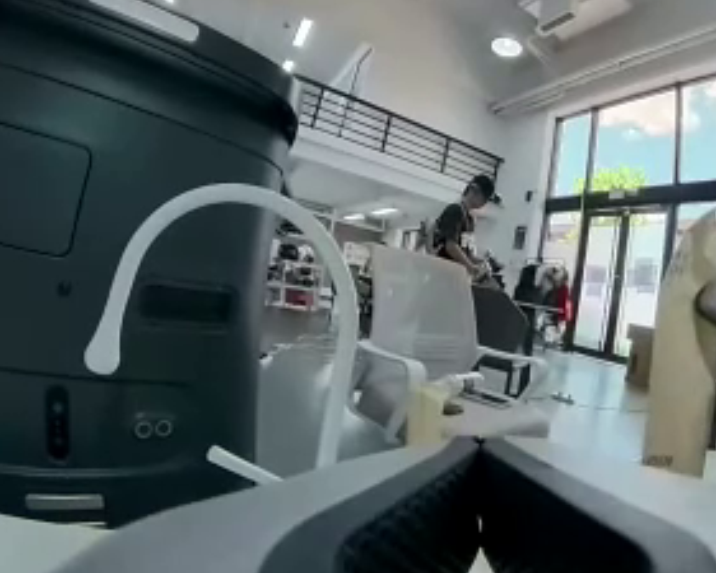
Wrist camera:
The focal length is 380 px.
Quick one: depth of pixel [635, 126]?
426 cm
Estimate the camera's range to pixel [317, 360].
337 cm
What's the distance between pixel [572, 103] and pixel [635, 126]?
125 cm
By what amount is pixel [572, 103] deeper than pixel [421, 306]?
386 cm
